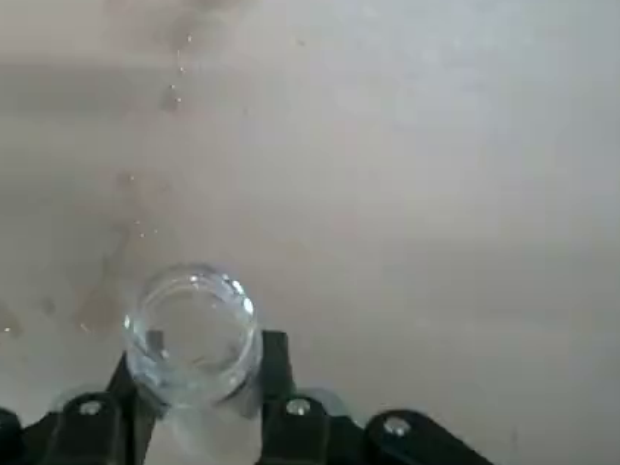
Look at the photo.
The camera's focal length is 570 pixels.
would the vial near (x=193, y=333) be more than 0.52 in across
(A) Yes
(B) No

(A) Yes

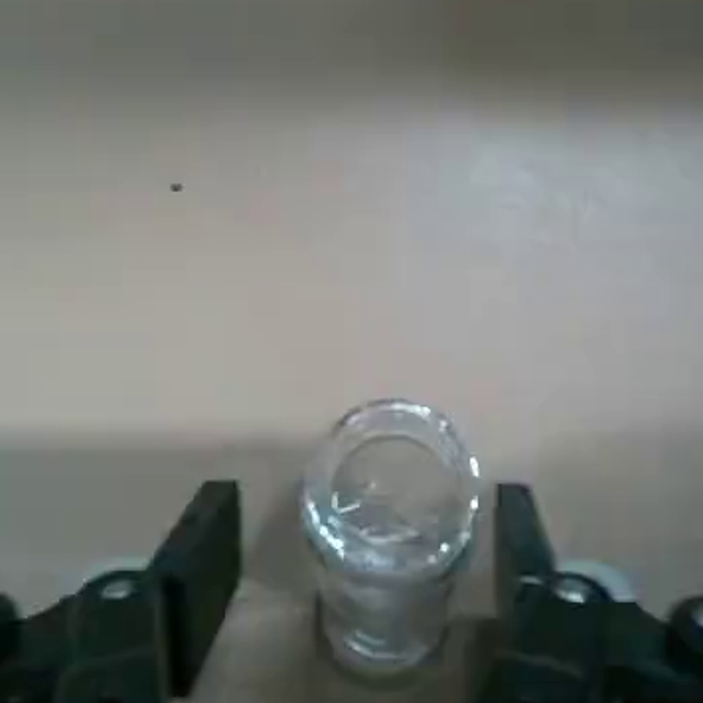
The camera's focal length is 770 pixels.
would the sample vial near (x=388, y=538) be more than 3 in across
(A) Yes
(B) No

(B) No

